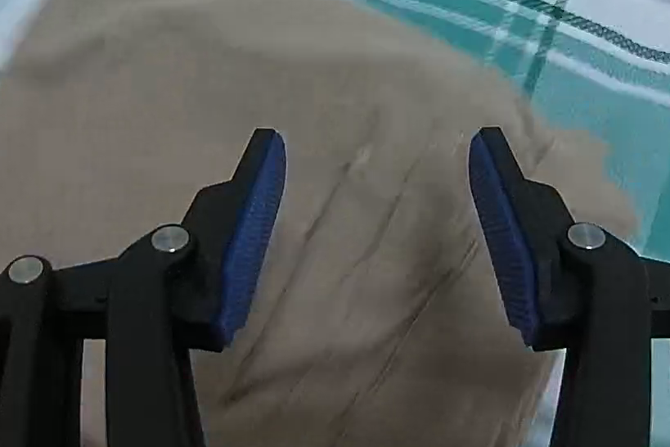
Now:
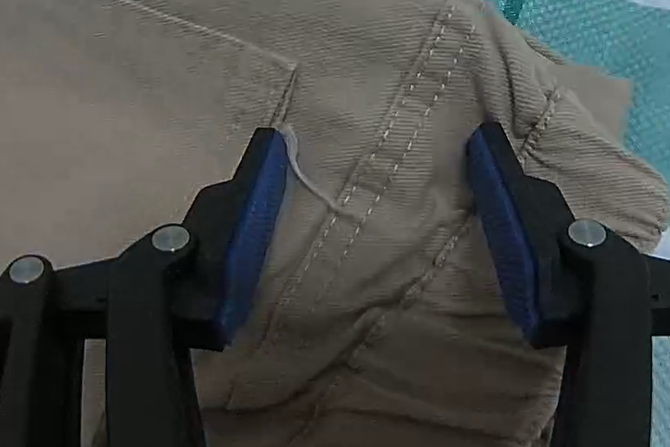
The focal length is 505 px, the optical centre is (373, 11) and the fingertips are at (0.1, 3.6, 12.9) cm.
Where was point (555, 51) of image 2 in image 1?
[553, 120]
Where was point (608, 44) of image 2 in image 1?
[593, 119]
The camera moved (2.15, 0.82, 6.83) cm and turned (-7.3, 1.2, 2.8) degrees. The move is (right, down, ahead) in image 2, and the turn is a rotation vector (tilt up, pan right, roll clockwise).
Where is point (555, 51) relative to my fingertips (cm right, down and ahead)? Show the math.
In image 1: (553, 120)
Lens distortion: too large to triangulate
Estimated depth ≈ 13.8 cm
Right of the camera ≈ 5.2 cm
Down from the camera ≈ 1.1 cm
Offset = (right, down, depth) − fingertips = (5.2, 1.1, 13.8) − (0.1, 3.6, 12.9) = (5.1, -2.5, 0.9) cm
Would closing now pinch that exact spot? no
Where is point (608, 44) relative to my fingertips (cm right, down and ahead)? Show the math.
In image 1: (593, 119)
Lens distortion: too large to triangulate
Estimated depth ≈ 14.6 cm
Right of the camera ≈ 7.3 cm
Down from the camera ≈ 1.0 cm
Offset = (right, down, depth) − fingertips = (7.3, 1.0, 14.6) − (0.1, 3.6, 12.9) = (7.2, -2.6, 1.7) cm
Would closing now pinch that exact spot? no
